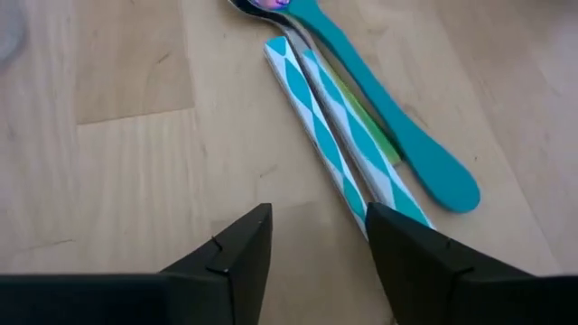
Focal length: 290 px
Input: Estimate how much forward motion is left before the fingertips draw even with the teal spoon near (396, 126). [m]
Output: 0.030m
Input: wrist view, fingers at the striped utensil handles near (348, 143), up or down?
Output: Up
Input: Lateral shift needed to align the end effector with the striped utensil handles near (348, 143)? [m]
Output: 0.013m to the right
